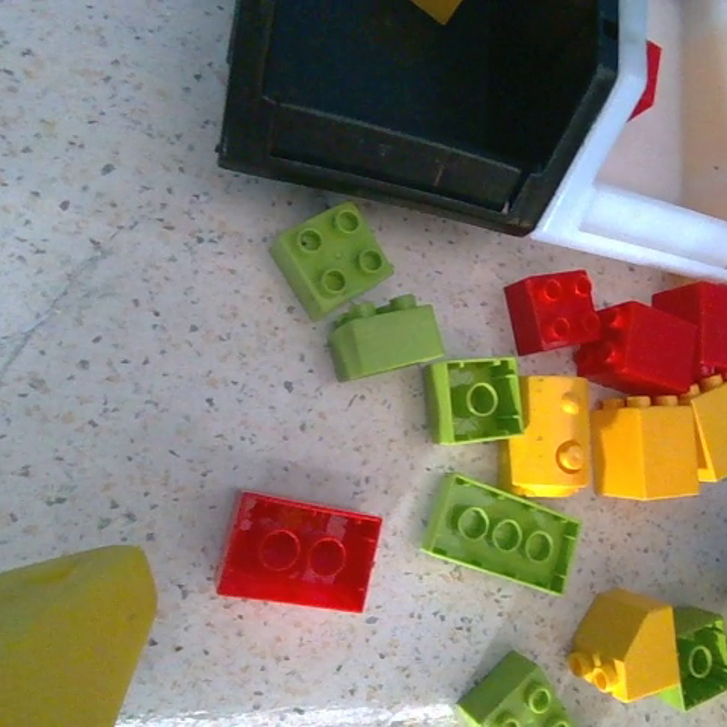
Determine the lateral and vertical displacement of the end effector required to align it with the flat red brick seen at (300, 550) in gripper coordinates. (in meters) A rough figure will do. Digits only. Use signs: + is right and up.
-0.05, -0.07
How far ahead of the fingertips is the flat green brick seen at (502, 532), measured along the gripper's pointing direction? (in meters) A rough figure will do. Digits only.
0.11
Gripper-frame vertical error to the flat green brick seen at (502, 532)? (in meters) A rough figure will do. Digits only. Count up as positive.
-0.10
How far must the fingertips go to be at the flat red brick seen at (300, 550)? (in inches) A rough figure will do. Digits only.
4
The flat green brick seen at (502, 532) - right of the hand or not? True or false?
true
